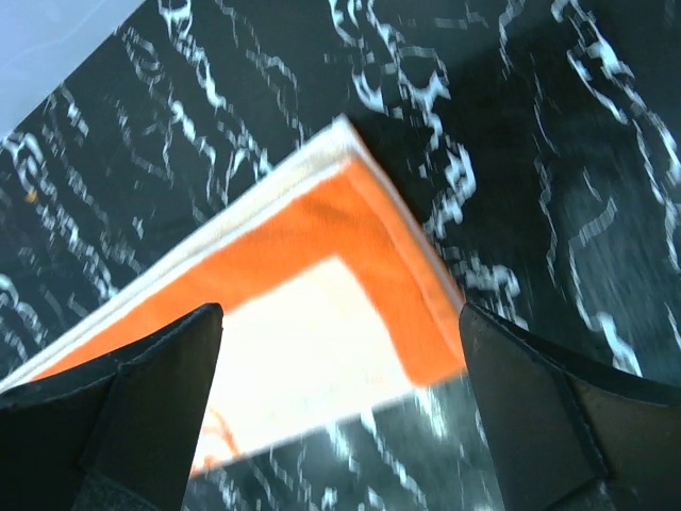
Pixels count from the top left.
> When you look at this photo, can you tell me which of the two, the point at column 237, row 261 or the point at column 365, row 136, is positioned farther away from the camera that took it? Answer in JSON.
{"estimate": "point at column 237, row 261"}
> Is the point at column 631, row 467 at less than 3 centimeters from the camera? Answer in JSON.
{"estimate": false}
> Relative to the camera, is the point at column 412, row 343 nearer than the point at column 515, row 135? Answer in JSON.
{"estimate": false}
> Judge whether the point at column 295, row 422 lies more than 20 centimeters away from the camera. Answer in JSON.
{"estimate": true}
